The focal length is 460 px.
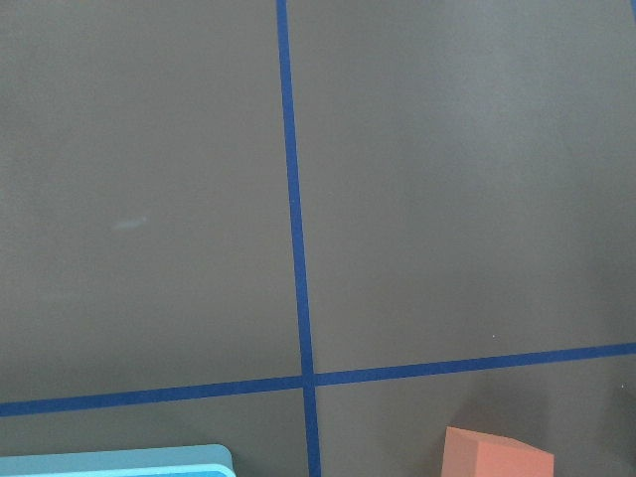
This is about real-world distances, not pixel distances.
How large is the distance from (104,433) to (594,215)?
441mm

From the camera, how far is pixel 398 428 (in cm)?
35.8

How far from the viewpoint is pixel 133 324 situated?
0.344 metres

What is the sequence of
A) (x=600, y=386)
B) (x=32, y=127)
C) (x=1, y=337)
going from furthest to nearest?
(x=600, y=386) → (x=32, y=127) → (x=1, y=337)

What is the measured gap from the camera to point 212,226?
36.6cm

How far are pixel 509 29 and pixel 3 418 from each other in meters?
0.533

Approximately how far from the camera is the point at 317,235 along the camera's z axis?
14.82 inches

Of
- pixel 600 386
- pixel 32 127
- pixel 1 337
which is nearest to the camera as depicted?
pixel 1 337

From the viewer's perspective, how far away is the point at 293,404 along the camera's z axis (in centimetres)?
35.0

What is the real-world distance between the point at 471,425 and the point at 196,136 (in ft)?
1.054

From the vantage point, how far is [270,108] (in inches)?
15.37

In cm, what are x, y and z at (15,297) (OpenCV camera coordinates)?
(-22.1, 4.2, 33.6)

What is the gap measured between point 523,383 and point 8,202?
42.9 centimetres

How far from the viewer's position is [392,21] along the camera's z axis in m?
0.423

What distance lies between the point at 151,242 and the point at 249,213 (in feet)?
0.259

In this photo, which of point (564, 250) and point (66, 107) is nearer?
point (66, 107)

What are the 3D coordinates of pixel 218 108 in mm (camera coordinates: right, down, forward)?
(-83, -110, 384)

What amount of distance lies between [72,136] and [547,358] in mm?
426

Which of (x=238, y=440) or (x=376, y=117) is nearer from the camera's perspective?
(x=238, y=440)

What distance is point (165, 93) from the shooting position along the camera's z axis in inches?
14.95

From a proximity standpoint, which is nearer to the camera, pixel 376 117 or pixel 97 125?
pixel 97 125

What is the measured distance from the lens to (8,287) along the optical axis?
13.25 inches

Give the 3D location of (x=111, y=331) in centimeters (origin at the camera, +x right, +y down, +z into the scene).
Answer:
(-15.3, 6.7, 34.1)
